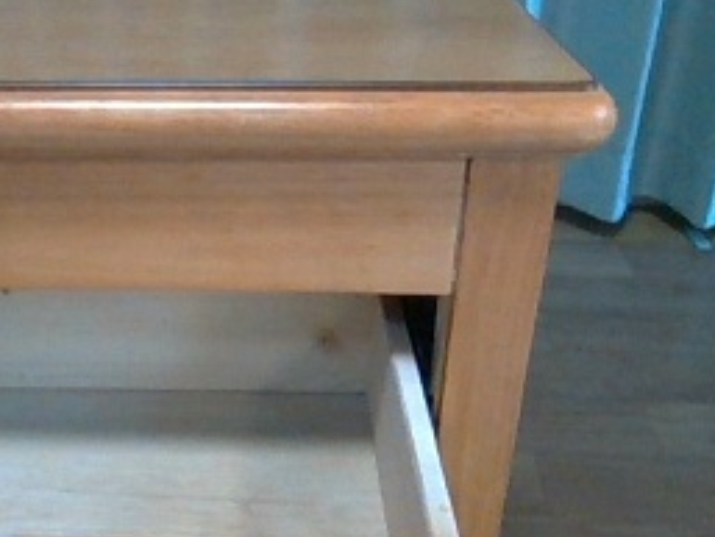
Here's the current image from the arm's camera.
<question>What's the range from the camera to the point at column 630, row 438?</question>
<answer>113.2cm.</answer>
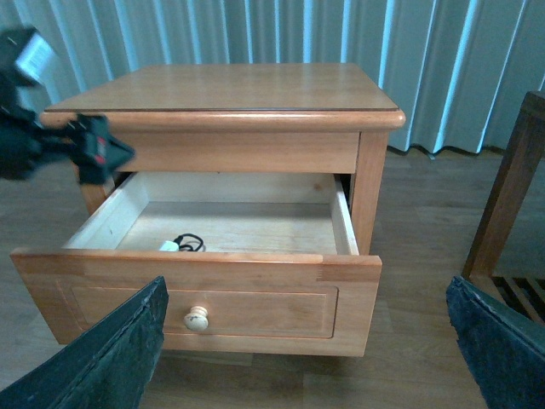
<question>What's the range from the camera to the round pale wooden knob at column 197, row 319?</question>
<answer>34.3cm.</answer>
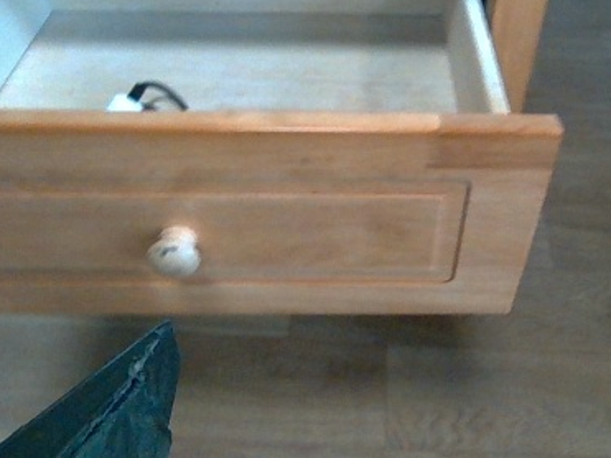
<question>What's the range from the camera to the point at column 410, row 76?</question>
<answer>48.6cm.</answer>
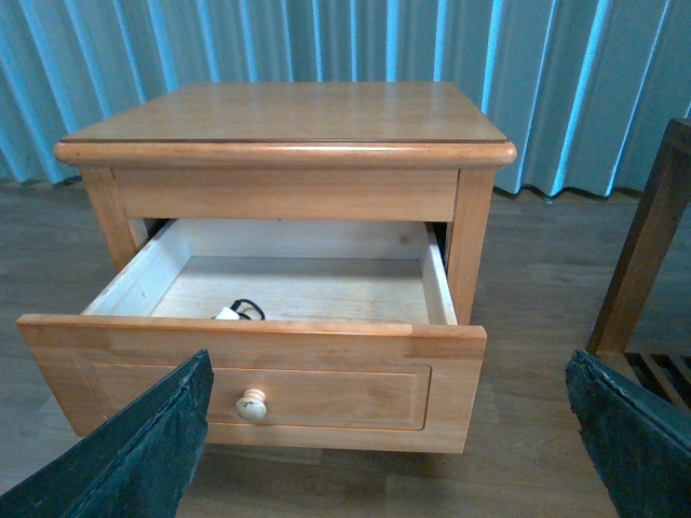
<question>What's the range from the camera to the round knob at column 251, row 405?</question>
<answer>34.4cm.</answer>
